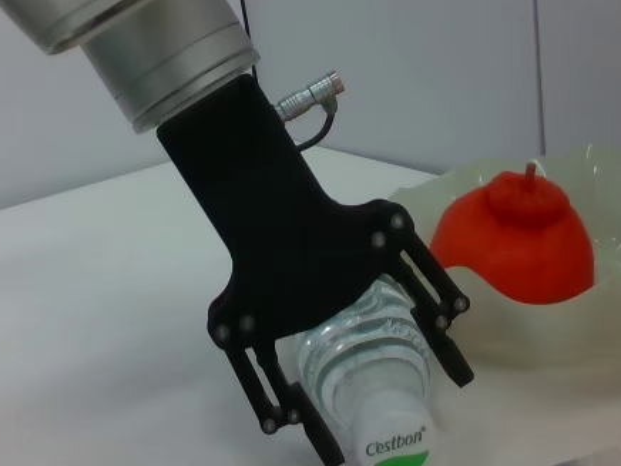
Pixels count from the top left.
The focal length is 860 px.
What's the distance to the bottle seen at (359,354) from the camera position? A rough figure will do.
36 cm
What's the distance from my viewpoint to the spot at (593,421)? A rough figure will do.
38 cm
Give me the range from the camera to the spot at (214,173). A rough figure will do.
31 cm
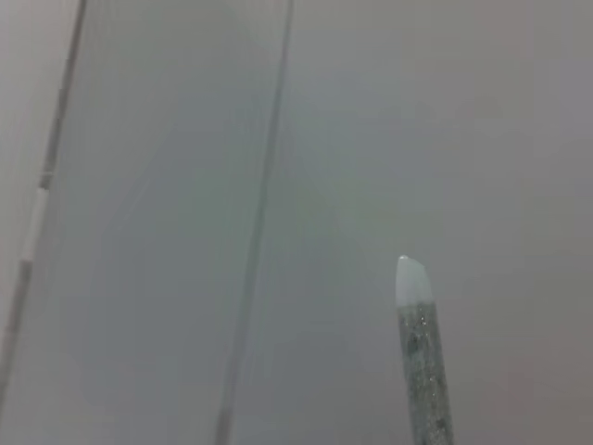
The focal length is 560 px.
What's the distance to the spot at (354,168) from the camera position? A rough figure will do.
47 cm
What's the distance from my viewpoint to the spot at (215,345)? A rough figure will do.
53 cm
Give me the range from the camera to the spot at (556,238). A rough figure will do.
39 cm
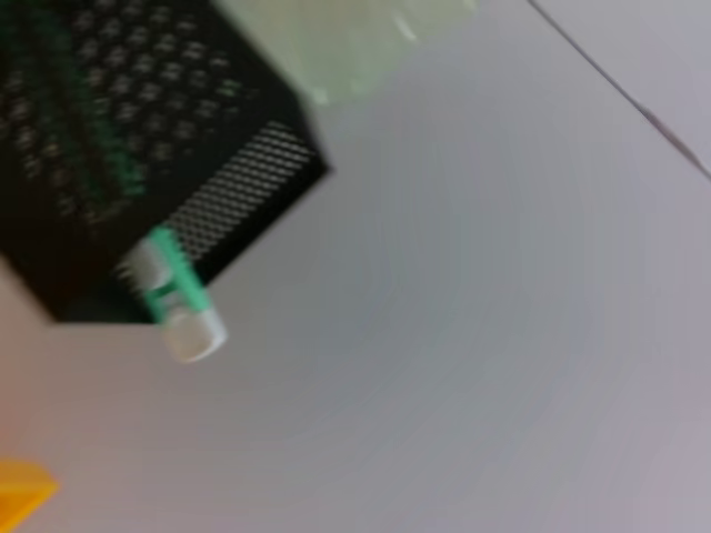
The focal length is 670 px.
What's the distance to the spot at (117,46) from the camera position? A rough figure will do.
15 cm
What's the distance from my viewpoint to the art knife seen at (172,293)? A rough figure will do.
20 cm
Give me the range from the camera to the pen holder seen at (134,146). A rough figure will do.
15 cm
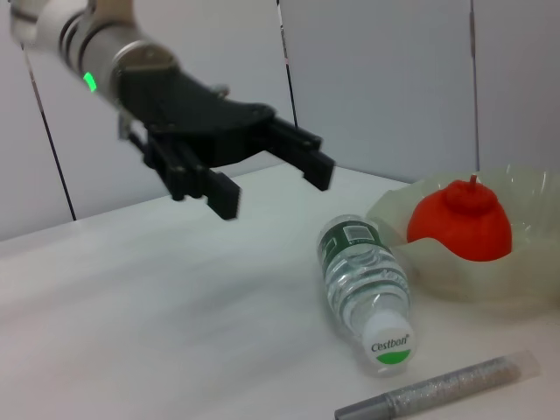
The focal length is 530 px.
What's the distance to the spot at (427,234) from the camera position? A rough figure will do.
46 cm
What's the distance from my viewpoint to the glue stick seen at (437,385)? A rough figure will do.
31 cm
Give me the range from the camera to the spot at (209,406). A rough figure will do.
34 cm
